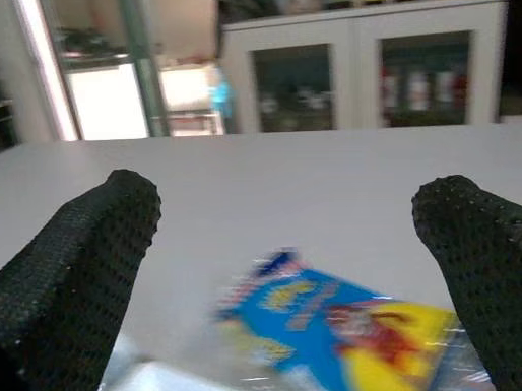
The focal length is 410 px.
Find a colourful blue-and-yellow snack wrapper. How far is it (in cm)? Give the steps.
Pixel: (343, 340)
Opposite edges: (228, 295), (432, 374)
Size in the image = √((432 − 228)² + (374 − 295)²) = 219 px
Real size ≈ 12.7 cm
Distance = focal length × real size / size in the image = 410 × 12.7 / 219 = 23.8 cm
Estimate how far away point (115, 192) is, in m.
0.09
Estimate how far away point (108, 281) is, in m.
0.07
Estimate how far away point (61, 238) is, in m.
0.07
